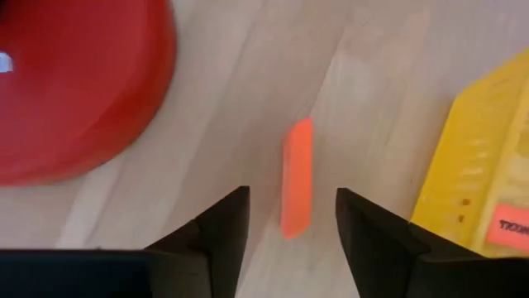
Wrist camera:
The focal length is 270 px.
- TCP approach distance the orange stick (inches): 1.2
